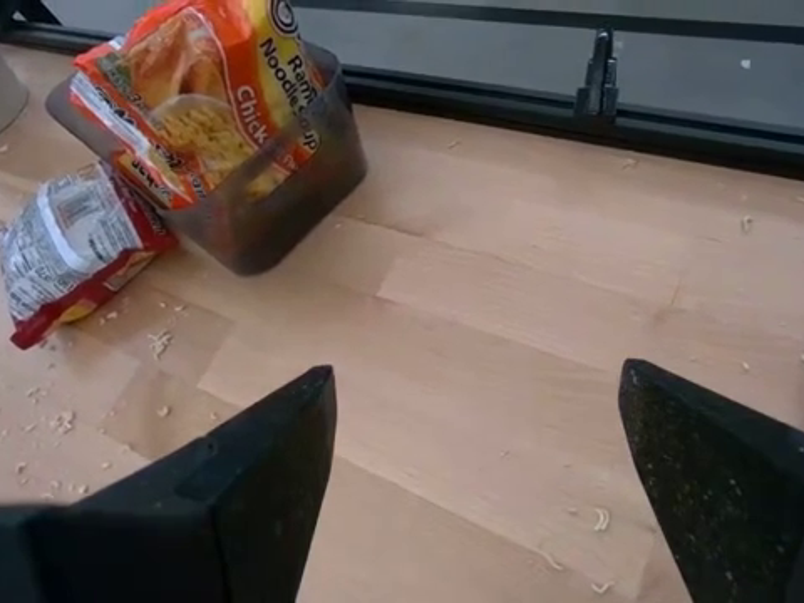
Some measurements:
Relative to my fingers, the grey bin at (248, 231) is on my left.
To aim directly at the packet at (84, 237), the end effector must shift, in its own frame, down.
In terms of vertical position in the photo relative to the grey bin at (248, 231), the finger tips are further down.
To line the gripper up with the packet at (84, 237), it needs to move 24 cm to the left.
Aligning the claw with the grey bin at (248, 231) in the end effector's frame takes 12 cm to the left and 2 cm down.
